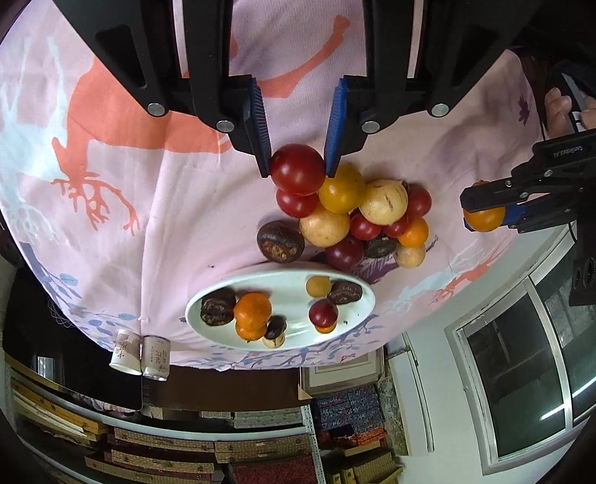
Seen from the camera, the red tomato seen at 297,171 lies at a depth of 11cm.
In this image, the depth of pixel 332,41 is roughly 10cm.
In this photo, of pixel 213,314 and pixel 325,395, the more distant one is pixel 325,395.
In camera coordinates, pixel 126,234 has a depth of 18cm.
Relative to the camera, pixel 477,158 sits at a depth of 18cm.
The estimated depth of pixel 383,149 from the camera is 17cm.
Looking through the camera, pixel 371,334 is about 55cm away.
